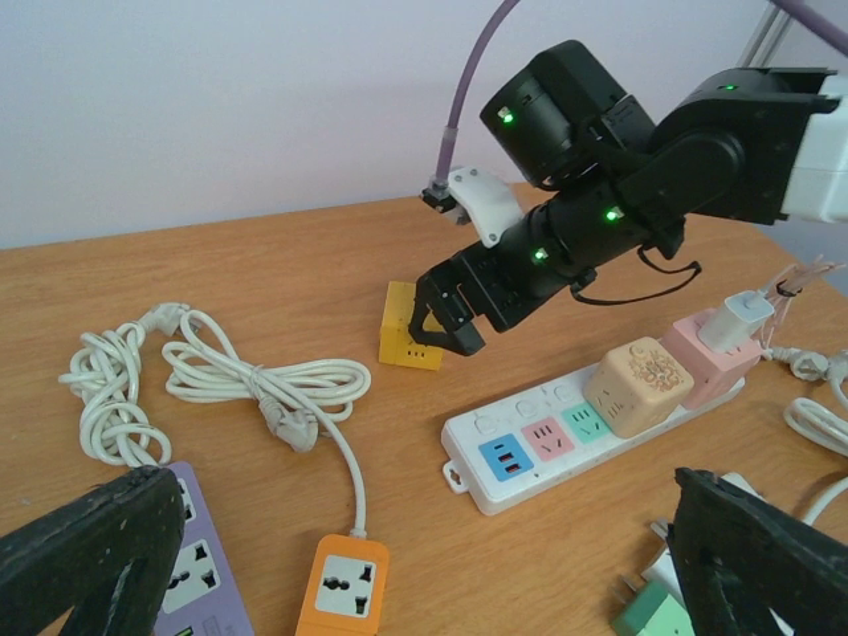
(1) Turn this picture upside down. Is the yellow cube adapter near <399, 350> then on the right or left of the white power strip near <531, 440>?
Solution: right
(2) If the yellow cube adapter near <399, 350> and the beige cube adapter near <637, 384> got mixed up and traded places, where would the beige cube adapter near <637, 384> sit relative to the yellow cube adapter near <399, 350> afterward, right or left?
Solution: left
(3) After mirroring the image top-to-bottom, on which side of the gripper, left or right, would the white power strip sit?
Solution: right
